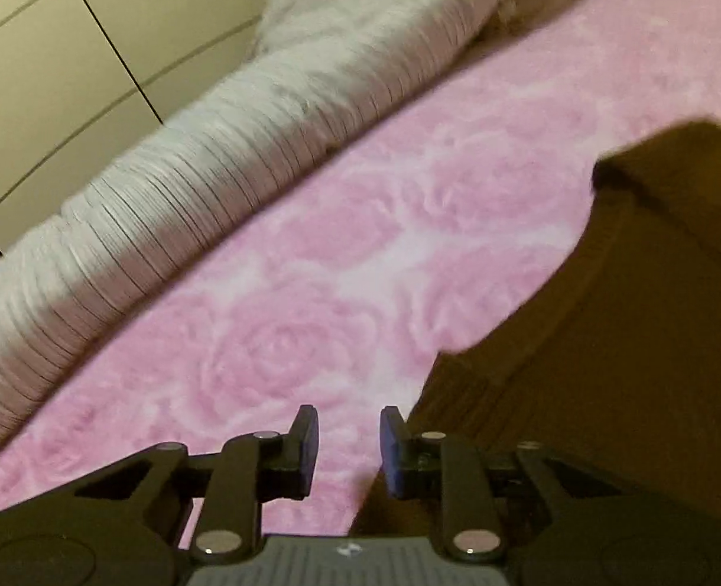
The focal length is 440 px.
Locate a brown sweater with one point. Answer: [653, 346]
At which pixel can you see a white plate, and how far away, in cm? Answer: I can't answer that: there isn't a white plate in the photo.
Report the depth value at the pink rose-patterned blanket at [298, 287]. [cm] Answer: 28.3 cm
How far from the camera would you say the spot at pixel [109, 175] is? [cm] Answer: 38.4 cm
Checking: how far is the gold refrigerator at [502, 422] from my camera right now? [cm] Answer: I can't spot any gold refrigerator.
Camera distance of the spot at pixel [390, 310]? [cm] Answer: 23.5 cm
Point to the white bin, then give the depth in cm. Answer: I can't answer that: there isn't a white bin in the photo.
